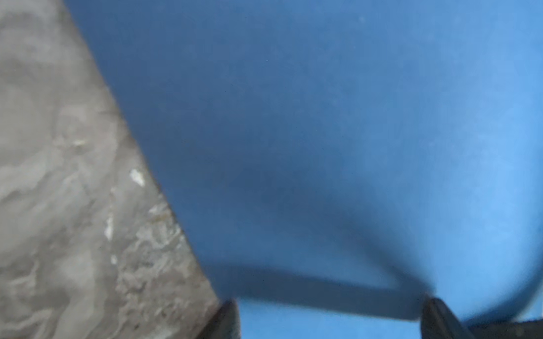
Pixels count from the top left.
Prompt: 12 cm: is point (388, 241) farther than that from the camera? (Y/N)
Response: N.

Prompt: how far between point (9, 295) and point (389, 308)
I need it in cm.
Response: Approximately 9 cm.

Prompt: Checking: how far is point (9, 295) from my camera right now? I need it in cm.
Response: Approximately 8 cm.

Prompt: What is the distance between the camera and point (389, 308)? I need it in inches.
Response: Approximately 4 in.

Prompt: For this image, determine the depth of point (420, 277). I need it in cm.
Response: Approximately 10 cm.

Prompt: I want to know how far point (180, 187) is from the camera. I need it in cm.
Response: Approximately 8 cm.

